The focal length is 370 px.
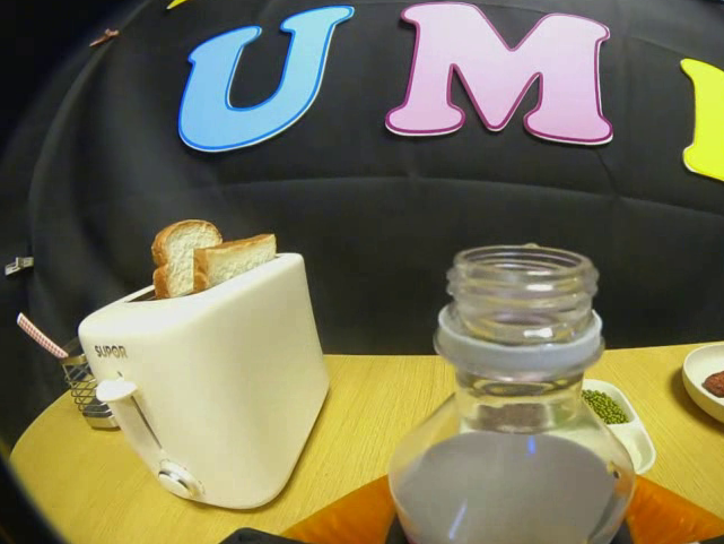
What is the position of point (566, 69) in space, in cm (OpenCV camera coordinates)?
(27.3, -38.7, 44.4)

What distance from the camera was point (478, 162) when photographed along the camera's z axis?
0.494m

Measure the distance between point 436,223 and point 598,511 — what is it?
1.597ft

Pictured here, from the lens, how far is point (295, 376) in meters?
0.297

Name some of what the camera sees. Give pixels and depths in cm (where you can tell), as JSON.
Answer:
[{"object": "white toaster", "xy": [216, 390], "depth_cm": 18.8}, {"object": "wire holder", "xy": [86, 390]}]

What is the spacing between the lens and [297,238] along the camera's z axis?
0.554 metres

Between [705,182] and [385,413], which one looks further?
[705,182]

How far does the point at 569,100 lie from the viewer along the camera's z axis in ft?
1.482

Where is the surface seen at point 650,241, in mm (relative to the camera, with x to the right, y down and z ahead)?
(454, -73, 466)

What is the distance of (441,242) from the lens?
1.709ft

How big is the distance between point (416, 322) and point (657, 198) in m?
0.463

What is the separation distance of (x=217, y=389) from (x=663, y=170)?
67.3cm

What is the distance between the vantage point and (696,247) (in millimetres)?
450

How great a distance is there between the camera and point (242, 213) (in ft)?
1.842

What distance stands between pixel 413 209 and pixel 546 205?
0.636 ft

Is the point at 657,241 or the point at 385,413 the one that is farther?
the point at 657,241

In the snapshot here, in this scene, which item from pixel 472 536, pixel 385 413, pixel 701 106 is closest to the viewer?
pixel 472 536

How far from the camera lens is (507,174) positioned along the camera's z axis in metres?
0.489
